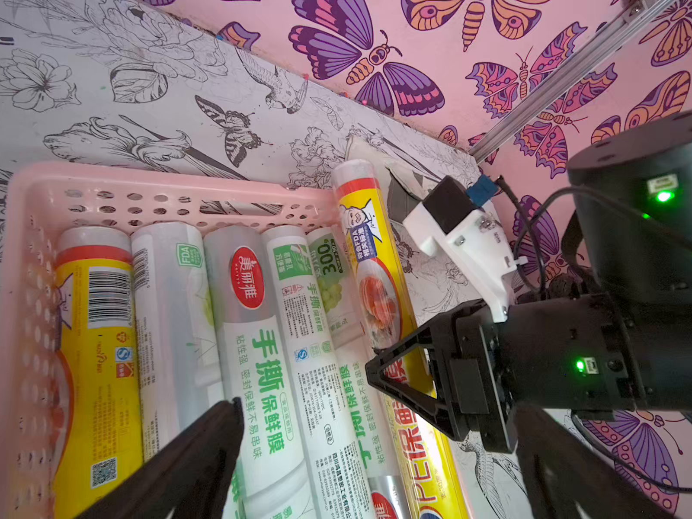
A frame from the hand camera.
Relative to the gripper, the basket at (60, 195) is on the left.
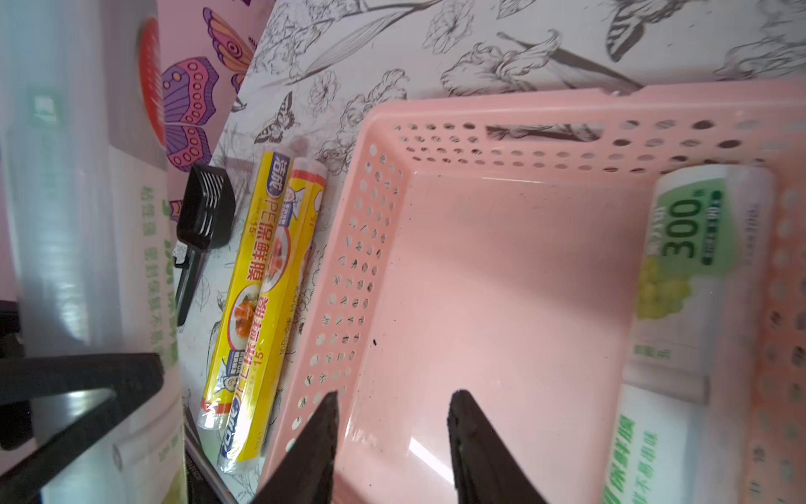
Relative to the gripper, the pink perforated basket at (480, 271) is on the right.
